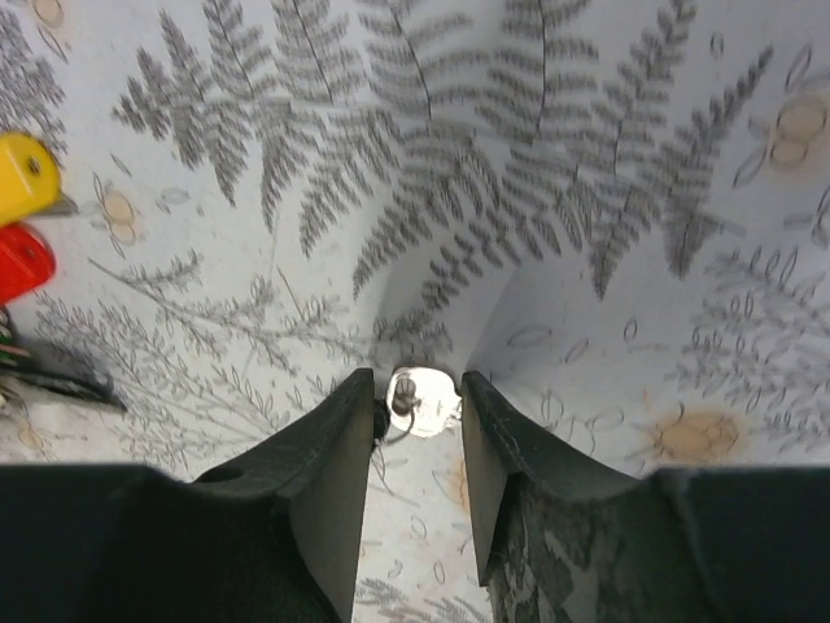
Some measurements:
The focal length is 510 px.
1. From the camera's perspective, should a hand pushing the yellow tag @ x=30, y=175 sideways away from the gripper start on its left or right side? Format: JSON
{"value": "right"}
2. If you cut the picture in two and binned the half without the red tag @ x=27, y=260, which half, right or left, did you bin? Format: JSON
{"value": "right"}
3. To keep the yellow tag @ x=30, y=175 in view, which half of the photo should you cover, the left or right? Format: JSON
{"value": "right"}
